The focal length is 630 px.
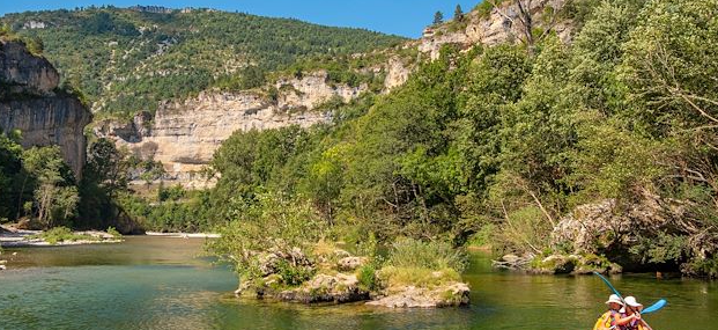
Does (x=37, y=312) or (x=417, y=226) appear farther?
(x=417, y=226)

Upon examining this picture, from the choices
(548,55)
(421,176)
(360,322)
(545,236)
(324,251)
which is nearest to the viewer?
(360,322)

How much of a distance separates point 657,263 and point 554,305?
42.2 feet

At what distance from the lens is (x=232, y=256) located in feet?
72.9

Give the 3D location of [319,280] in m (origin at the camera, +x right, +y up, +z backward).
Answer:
(-1.25, -3.70, -19.95)

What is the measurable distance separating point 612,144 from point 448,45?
146 feet

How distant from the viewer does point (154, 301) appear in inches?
801

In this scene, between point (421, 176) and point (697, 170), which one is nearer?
point (697, 170)

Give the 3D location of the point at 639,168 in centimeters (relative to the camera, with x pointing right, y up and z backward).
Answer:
(1189, -17, -2719)

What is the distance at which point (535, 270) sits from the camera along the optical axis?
31.2m

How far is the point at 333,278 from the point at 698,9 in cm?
1810

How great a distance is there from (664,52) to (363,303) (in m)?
16.4

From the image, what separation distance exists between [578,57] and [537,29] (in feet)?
134

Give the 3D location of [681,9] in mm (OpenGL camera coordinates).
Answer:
(13238, 6332, -26720)

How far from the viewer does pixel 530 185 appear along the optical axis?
39206 millimetres

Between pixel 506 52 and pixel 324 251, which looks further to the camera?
pixel 506 52

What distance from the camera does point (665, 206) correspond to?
28.0 meters

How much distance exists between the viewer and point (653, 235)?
29502mm

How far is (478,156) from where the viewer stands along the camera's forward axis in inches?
1758

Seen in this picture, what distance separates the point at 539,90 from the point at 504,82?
718 centimetres

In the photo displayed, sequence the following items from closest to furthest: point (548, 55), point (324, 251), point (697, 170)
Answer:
point (324, 251) → point (697, 170) → point (548, 55)

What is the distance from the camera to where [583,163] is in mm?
32948

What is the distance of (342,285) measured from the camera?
64.9ft
